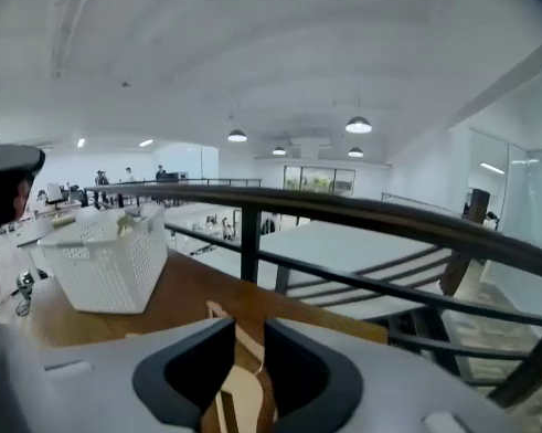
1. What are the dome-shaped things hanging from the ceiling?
They are pendant lamps.
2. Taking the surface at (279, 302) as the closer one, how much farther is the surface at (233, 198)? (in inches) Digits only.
5.5
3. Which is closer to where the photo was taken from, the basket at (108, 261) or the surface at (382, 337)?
basket at (108, 261)
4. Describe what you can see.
My dark gripper fingers point at a brown wooden surface with a white perforated basket and a pale wooden-looking item on it, next to a dark railing in a big white room with hanging lamps and people in the distance.
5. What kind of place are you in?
I'm on an upper level of a large white indoor space, beside a dark railing that overlooks a lower floor.
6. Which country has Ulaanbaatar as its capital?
Ulaanbaatar is the capital of Mongolia.
